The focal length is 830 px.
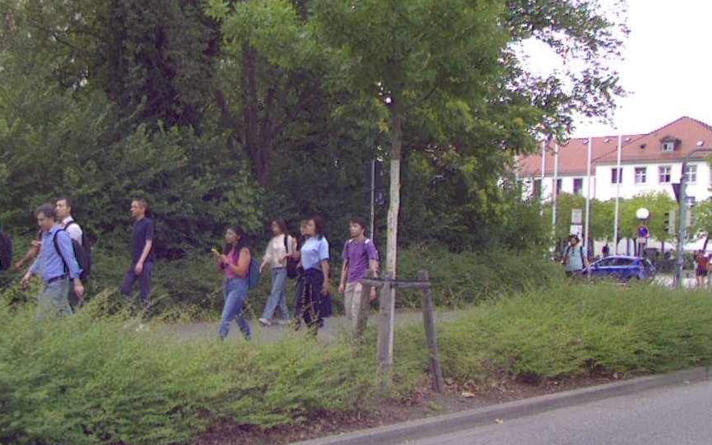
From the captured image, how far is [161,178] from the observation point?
1460cm

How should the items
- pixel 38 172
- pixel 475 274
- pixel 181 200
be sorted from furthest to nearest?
1. pixel 475 274
2. pixel 181 200
3. pixel 38 172

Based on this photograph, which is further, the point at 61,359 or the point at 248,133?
the point at 248,133

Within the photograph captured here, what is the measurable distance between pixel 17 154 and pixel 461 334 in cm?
737

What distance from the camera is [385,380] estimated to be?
755 centimetres

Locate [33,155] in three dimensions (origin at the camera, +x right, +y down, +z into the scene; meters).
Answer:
(-4.99, -1.03, 12.24)

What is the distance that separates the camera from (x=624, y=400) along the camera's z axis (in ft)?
29.5

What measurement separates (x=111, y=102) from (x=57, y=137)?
4.16 feet

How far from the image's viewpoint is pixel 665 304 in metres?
11.2

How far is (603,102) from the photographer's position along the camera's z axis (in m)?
34.5

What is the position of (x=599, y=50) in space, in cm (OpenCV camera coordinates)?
(831, -580, 3146)

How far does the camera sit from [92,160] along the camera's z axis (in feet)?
42.3

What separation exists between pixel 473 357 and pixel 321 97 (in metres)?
9.01

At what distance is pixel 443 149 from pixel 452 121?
12.2 ft

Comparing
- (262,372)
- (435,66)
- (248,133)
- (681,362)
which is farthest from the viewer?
(248,133)

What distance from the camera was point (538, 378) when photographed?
9.30 meters

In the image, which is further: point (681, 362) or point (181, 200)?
point (181, 200)

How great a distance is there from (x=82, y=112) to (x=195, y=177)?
2634mm

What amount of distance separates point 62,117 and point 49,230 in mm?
5271

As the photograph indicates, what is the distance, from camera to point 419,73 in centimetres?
795

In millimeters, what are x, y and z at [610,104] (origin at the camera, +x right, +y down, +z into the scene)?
(9280, -4216, 33481)

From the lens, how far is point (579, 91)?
3405 centimetres

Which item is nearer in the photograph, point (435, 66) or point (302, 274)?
point (435, 66)
